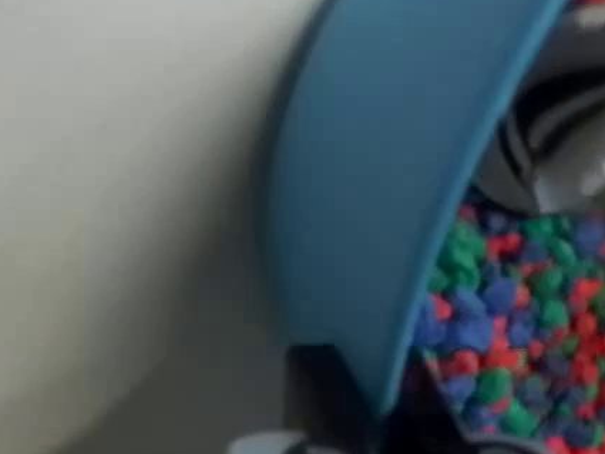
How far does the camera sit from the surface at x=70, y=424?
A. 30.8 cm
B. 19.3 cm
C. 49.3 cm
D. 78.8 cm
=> B. 19.3 cm
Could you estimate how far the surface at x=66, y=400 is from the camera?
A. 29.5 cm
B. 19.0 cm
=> B. 19.0 cm
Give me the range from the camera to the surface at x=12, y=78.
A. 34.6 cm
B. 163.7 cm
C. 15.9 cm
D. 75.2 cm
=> C. 15.9 cm
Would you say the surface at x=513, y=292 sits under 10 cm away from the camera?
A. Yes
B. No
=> B. No
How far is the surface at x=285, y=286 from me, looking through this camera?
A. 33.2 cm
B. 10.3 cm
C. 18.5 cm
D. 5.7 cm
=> C. 18.5 cm
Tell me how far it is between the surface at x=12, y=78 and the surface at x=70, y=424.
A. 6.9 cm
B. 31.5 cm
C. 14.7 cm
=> A. 6.9 cm
